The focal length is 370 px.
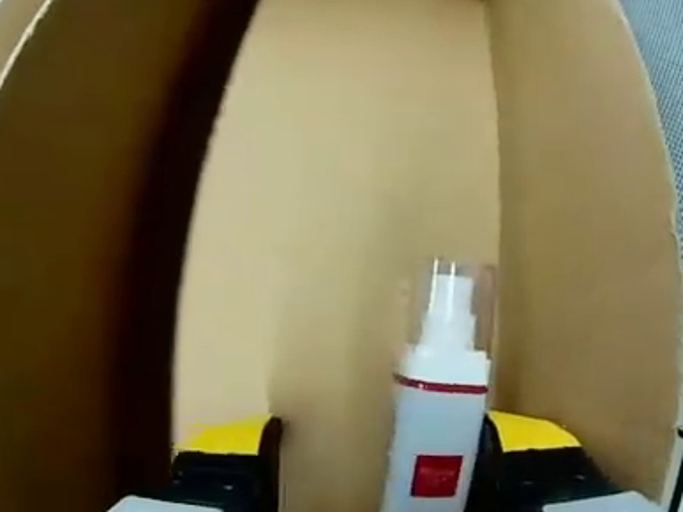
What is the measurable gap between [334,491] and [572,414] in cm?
9.1

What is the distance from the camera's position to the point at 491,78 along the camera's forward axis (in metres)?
0.16

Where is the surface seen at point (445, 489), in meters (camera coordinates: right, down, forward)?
(0.024, 0.059, 0.077)

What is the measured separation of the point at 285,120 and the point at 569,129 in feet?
0.35

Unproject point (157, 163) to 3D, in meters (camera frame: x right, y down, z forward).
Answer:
(-0.076, -0.037, 0.136)

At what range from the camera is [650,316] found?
0.190 ft

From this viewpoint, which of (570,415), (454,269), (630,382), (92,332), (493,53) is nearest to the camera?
(630,382)

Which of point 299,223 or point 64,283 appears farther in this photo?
point 299,223

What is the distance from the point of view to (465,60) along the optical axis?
15.7cm

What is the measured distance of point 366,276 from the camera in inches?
5.41

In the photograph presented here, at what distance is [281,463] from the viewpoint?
4.88 inches

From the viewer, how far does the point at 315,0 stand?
0.16 meters

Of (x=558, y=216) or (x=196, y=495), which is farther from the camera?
(x=558, y=216)

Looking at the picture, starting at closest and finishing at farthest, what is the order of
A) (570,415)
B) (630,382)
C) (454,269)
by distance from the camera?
(630,382), (570,415), (454,269)

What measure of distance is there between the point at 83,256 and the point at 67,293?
0.01m

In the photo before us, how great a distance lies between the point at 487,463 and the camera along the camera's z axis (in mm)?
80

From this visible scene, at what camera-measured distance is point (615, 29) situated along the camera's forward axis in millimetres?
67

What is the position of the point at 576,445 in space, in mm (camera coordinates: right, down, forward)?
(58, 49, 72)

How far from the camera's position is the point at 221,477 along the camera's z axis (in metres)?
0.07

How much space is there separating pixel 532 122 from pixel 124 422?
0.20 metres

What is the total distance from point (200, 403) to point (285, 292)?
2.14 inches

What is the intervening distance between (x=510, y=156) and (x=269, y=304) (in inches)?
4.41

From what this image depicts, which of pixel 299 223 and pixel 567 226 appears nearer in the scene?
pixel 567 226
